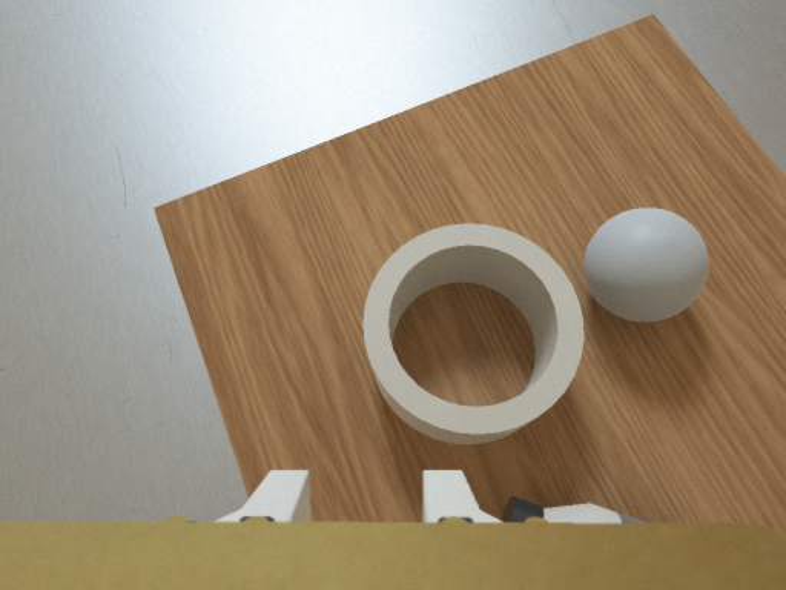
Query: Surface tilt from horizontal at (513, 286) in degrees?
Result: 90
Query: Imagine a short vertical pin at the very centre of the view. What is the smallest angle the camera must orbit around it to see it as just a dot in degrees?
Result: 20
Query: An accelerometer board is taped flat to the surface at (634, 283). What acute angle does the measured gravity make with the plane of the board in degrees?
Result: 40
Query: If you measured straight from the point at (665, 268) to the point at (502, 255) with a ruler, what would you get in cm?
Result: 7.2
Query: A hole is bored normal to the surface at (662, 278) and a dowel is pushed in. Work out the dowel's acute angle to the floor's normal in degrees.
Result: 36
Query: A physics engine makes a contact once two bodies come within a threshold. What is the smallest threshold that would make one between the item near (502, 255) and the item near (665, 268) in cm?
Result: 1.8
